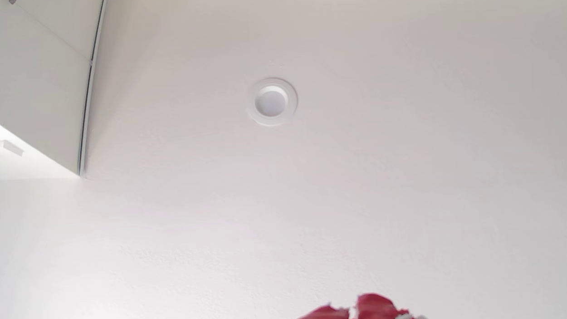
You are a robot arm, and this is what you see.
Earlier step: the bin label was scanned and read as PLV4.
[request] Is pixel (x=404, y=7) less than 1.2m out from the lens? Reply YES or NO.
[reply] NO
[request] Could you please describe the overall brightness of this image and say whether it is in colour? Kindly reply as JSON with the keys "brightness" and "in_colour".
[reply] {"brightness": "bright", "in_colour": true}
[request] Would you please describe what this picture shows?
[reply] The picture looks up at a pale ceiling with a round recessed fixture, part of a white cabinet-like structure at the upper left, and something red at the bottom edge.
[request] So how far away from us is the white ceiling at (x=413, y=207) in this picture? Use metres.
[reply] 1.51m
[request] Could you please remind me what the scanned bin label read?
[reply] The scanned bin label read PLV4.
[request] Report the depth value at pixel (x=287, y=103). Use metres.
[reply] 1.62m
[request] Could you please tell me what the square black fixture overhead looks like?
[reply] The fixture overhead is actually round and white, with a ring-shaped rim.
